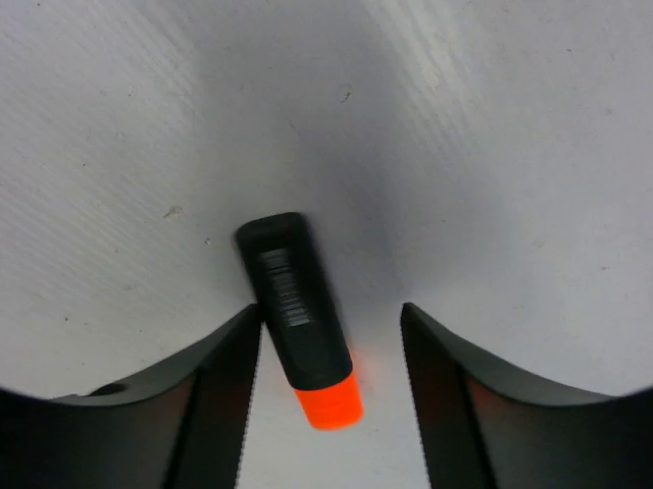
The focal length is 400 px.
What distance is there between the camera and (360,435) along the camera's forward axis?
21.5cm

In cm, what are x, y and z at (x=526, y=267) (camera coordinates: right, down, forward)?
(7.3, 0.6, 15.2)

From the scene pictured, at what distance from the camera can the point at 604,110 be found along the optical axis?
0.385ft

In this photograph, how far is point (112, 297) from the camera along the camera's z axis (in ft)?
0.481

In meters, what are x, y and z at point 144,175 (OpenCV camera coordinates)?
(-0.057, -0.023, 0.119)

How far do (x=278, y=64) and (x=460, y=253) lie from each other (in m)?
0.088

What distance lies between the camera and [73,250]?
0.437ft

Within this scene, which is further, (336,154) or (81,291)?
(81,291)

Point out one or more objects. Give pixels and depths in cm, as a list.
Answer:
- black highlighter (301, 317): 14.2 cm

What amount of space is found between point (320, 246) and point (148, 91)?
6.9cm

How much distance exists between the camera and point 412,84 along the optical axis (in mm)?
109

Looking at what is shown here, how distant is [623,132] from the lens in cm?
12.2

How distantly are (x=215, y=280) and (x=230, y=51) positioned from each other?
77mm

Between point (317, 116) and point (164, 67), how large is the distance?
4.1cm

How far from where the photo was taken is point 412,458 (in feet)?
0.771

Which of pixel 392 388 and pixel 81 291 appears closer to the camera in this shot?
pixel 81 291

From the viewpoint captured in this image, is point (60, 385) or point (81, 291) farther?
point (60, 385)

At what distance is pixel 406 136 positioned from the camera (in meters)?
0.118
